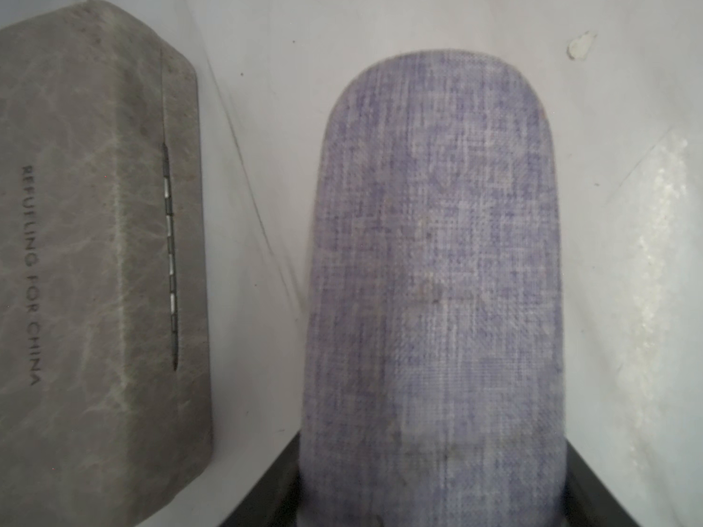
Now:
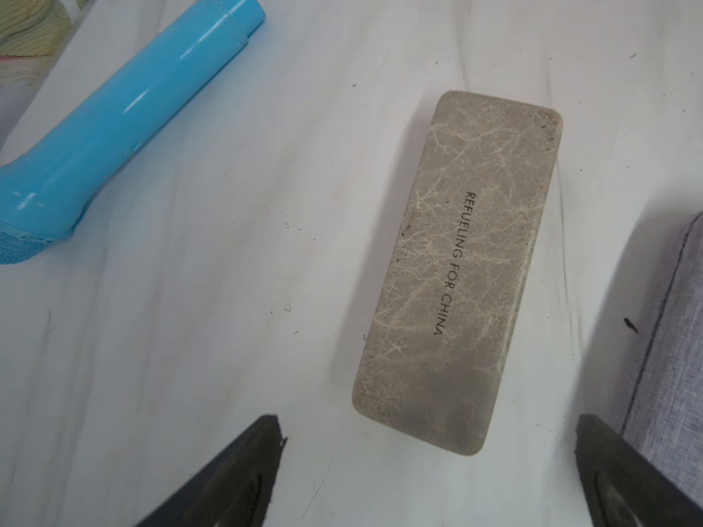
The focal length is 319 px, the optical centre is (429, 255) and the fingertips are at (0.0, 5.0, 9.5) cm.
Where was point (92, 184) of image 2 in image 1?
out of view
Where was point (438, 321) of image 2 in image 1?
[32, 364]
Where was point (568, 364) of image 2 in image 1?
[291, 334]
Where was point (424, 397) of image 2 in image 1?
[41, 478]
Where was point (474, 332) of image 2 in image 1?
[75, 360]
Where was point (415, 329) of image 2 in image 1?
[9, 389]
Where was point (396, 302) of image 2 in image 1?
out of view
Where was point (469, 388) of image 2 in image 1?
[88, 441]
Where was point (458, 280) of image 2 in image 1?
[40, 297]
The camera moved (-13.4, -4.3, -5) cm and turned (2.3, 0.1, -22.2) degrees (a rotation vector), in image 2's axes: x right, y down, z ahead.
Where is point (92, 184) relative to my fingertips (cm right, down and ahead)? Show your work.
Same point in image 1: out of view, so can't triangulate
Depth ≈ 21.0 cm
Right of the camera ≈ -22.3 cm
Down from the camera ≈ -4.3 cm
From the fingertips = (right, down, depth) - fingertips = (-22.3, -4.3, 21.0) - (0.0, 5.0, 9.5) = (-22.3, -9.3, 11.5) cm
If I closed now, would that point be between the fingertips? no
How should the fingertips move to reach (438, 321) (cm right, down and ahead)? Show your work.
Same point in image 1: (32, 364)
Lens distortion: small
Without the rotation = (32, 364) rotated by (-2.3, -0.1, 22.2) degrees = (14, 218)
Shift in x = 14 - 438 = -424 px
Pixels from centre = 14 - 429 = -415 px
Depth = (focal length · move right - pixels from centre · move ahead) / shift = (319 · (-13.4) - (-415) · (-5)) / (-424) = (-4274.6 - 2075) / (-424) = -6349.6 / (-424) = 15.0 cm
Right of the camera ≈ 0.4 cm
Down from the camera ≈ 2.9 cm
From the fingertips = (right, down, depth) - fingertips = (0.4, 2.9, 15.0) - (0.0, 5.0, 9.5) = (0.4, -2.1, 5.5) cm
If I closed now, would that point be between the fingertips? no
